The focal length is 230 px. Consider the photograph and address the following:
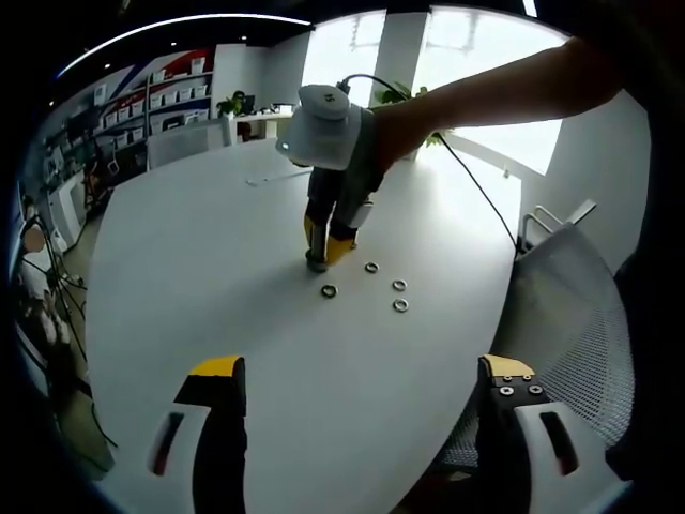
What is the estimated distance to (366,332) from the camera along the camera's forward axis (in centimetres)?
23.7

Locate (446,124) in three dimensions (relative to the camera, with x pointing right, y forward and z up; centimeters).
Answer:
(9.7, 19.4, 14.5)

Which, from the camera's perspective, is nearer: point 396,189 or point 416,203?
point 416,203

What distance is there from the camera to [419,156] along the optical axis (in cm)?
107.5

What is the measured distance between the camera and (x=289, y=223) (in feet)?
1.258

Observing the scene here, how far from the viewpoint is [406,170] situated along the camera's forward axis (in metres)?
0.789

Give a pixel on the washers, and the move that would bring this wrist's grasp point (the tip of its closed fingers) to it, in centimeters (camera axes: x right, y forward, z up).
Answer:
[370,267], offset (1.9, 20.7, 5.1)

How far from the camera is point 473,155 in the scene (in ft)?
6.776

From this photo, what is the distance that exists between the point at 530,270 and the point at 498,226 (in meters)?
0.228

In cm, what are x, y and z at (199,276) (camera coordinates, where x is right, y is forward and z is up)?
(-21.2, 25.5, -2.0)

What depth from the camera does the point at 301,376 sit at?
7.36 inches

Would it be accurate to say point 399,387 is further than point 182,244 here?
No

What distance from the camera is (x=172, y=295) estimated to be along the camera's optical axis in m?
0.222

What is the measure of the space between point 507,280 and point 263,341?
404 millimetres

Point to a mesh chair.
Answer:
(579, 321)

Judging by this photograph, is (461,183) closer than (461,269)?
No

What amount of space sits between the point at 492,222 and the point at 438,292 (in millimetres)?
405

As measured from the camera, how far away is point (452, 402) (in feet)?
0.590

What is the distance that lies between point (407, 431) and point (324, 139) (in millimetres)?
259
